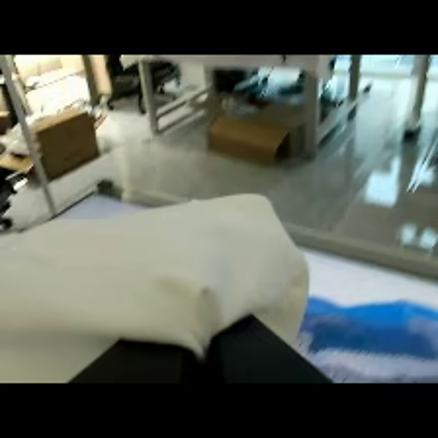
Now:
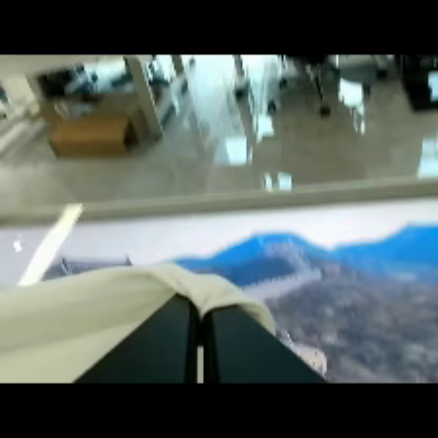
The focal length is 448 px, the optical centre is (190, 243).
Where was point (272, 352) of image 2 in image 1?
on the gripper
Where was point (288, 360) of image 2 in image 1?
on the gripper
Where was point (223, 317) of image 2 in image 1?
on the gripper
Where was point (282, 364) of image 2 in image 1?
on the gripper
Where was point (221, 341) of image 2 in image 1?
on the gripper
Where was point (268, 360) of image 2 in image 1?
on the gripper
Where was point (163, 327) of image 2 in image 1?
on the gripper
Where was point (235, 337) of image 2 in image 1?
on the gripper
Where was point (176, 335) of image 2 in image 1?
on the gripper
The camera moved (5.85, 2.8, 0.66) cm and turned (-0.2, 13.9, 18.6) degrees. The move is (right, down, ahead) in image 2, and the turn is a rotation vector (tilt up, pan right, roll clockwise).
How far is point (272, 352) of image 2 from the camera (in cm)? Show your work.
In image 1: it moves with the camera, so can't triangulate
Depth by eye ≈ 11.1 cm
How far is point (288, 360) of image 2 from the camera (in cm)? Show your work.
In image 1: it moves with the camera, so can't triangulate
Depth by eye ≈ 10.6 cm
